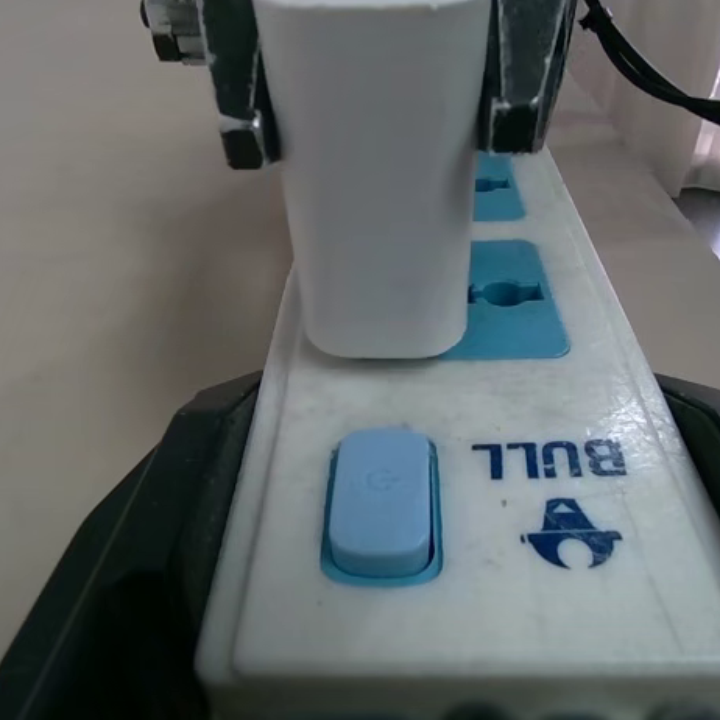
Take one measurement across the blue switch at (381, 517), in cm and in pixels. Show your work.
Real size ≈ 1.9 cm
Endpoints: (381, 427), (381, 585)
Size in pixels = 585 − 427 = 158 px
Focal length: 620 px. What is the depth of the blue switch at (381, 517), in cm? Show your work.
Distance = focal length × real size / size in pixels = 620 × 1.9 / 158 = 7.5 cm
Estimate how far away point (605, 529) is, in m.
0.07
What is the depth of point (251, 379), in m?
0.09
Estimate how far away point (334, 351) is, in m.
0.09
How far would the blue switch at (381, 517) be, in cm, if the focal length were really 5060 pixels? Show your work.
Distance = focal length × real size / size in pixels = 5060 × 1.9 / 158 = 60.8 cm
